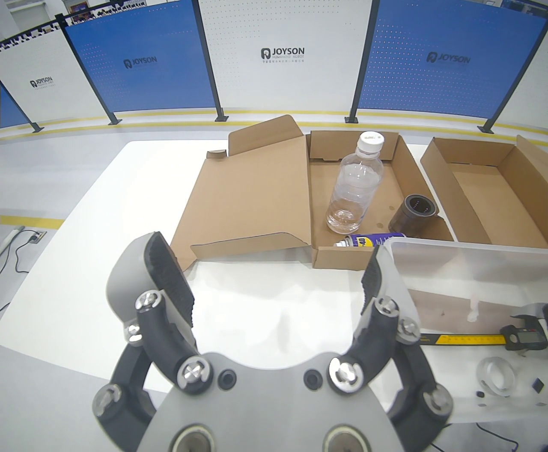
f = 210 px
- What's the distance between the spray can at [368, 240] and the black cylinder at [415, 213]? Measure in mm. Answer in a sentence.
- The black cylinder at [415, 213] lies at a distance from the spray can at [368, 240] of about 87 mm.
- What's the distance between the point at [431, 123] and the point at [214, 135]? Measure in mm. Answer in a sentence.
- The point at [214, 135] lies at a distance from the point at [431, 123] of about 2280 mm.
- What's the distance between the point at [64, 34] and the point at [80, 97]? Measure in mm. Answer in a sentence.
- The point at [80, 97] lies at a distance from the point at [64, 34] of about 716 mm.
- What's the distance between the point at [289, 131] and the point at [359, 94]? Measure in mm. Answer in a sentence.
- The point at [359, 94] lies at a distance from the point at [289, 131] of about 2094 mm.
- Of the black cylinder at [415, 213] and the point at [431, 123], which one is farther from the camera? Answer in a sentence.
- Of the point at [431, 123] and the black cylinder at [415, 213], the one sitting further away is the point at [431, 123].
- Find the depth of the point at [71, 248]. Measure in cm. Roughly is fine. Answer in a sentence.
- The point at [71, 248] has a depth from the camera of 42 cm.
